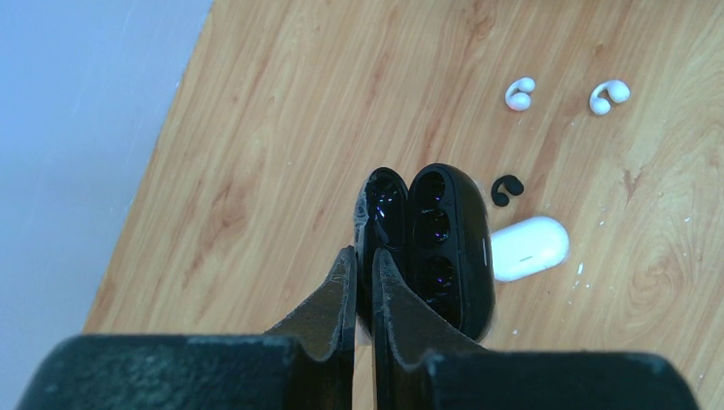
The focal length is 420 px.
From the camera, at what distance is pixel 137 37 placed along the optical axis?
469 millimetres

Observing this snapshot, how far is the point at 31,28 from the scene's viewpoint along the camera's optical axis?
0.389m

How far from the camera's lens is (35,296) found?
0.475 metres

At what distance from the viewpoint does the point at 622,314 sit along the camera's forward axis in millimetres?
301

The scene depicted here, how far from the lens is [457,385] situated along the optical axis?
0.107ft

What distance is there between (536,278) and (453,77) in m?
0.191

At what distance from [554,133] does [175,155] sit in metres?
0.422

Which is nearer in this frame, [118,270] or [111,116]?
[111,116]

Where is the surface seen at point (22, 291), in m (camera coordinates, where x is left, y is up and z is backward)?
(0.371, -0.095, -0.461)

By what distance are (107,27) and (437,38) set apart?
1.121 feet

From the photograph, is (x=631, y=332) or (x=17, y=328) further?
(x=17, y=328)

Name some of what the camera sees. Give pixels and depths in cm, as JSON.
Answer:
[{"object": "open black charging case", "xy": [429, 248], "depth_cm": 14.5}, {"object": "shut white case", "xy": [530, 248], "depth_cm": 31.1}]

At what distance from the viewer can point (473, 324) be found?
133 millimetres

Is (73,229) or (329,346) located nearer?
(329,346)

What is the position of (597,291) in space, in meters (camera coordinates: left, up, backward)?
(-0.177, -0.065, -0.310)

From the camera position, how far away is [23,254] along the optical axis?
450mm

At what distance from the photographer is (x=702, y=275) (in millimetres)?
285

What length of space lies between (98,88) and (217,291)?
253 mm
